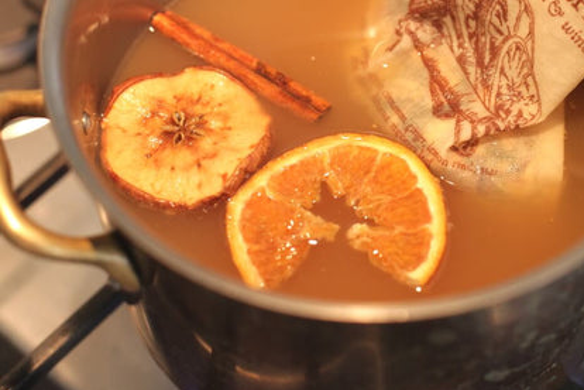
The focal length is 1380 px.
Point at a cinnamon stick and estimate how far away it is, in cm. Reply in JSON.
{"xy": [240, 65], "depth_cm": 54.1}
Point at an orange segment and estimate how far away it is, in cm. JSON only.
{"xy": [363, 188], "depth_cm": 49.0}
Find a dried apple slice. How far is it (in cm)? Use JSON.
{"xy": [184, 137], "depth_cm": 49.9}
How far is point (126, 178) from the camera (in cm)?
49.1
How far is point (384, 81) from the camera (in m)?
0.54
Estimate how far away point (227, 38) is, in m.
0.56
